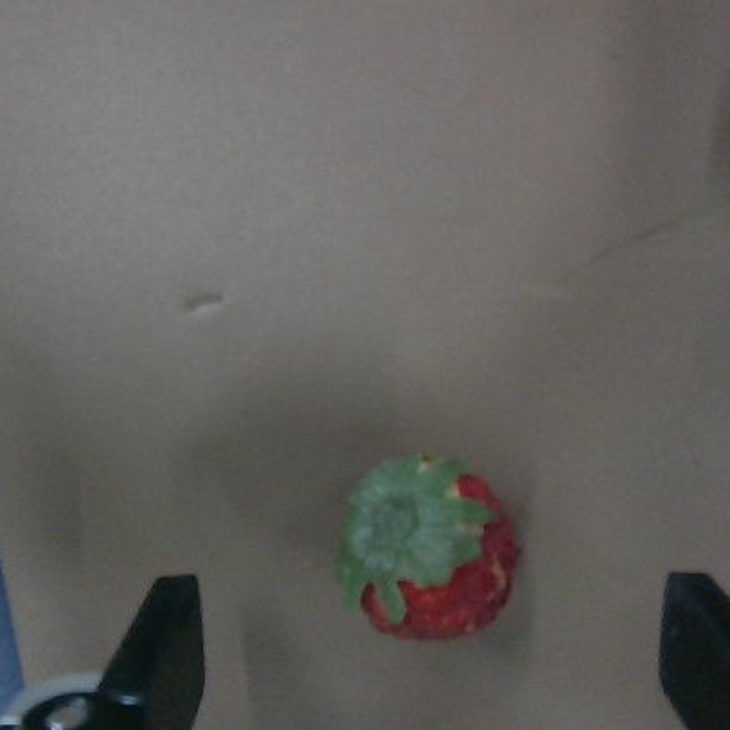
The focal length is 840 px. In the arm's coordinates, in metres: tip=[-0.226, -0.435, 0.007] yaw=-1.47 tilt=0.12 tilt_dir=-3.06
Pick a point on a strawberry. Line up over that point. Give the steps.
Strawberry: pixel (425, 563)
Where the gripper would land: (431, 607)
Gap right in the picture ≈ -0.001 m
Gap up in the picture ≈ 0.016 m
Picture right, in the arm's axes = (cos(yaw), sin(yaw)) = (cos(-1.47), sin(-1.47)) = (0.101, -0.995)
Picture up, in the arm's axes = (-sin(yaw), cos(yaw)) = (0.995, 0.101)
Move = gap right × picture right + gap up × picture up = -0.001 × (0.101, -0.995) + 0.016 × (0.995, 0.101) = (0.016, 0.003) m
Goal = tip + move = (-0.226, -0.435) + (0.016, 0.003) = (-0.210, -0.432) m
Distance to move = √(0.016² + 0.003²) = 0.016 m
Already lined up (within 0.02 m)? 0.016 < 0.02, so yes
